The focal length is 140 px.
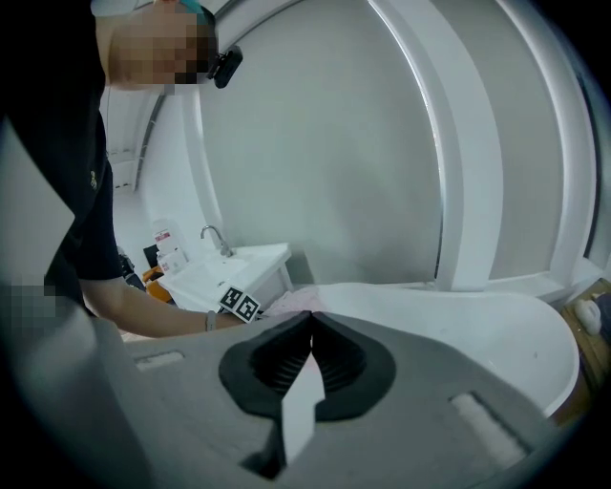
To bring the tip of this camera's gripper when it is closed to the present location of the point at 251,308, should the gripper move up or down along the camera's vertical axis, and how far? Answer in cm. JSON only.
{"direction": "down", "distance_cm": 13.2}

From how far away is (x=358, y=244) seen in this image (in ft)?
2.60

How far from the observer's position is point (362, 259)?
81.2 cm

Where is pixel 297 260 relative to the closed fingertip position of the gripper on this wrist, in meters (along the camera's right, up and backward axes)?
(-0.072, -0.108, -0.909)

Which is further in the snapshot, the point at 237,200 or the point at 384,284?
the point at 237,200

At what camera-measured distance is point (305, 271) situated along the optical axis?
3.348 feet

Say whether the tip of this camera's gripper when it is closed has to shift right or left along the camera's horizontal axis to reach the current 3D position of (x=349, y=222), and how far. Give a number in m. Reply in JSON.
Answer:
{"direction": "right", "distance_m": 0.233}

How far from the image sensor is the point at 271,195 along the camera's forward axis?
926mm

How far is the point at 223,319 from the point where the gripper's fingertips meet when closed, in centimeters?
30.1

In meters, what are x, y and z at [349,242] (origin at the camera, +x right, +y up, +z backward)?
(0.236, -0.026, -0.809)

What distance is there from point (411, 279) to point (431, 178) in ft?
1.83

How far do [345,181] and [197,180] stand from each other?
123.1 cm

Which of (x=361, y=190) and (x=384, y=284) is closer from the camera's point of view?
(x=361, y=190)

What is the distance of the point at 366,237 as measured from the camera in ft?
2.50

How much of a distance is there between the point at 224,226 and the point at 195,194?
40.0 cm

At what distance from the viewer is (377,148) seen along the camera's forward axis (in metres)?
0.59

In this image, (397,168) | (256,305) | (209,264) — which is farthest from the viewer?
(209,264)

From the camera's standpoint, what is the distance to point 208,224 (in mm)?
1138

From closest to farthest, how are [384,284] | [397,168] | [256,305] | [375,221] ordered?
[256,305] < [397,168] < [375,221] < [384,284]

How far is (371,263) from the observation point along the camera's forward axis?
2.611 ft

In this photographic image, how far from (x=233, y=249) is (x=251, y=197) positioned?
423 mm

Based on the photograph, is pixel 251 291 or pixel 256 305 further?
pixel 251 291

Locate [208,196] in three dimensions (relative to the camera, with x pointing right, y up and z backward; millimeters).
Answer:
(-911, 376, -1141)

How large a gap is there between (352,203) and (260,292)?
65.4cm

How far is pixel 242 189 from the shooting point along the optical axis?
101.6 centimetres

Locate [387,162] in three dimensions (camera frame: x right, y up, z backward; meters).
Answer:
(0.374, 0.356, -0.596)

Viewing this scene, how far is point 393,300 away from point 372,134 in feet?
2.58
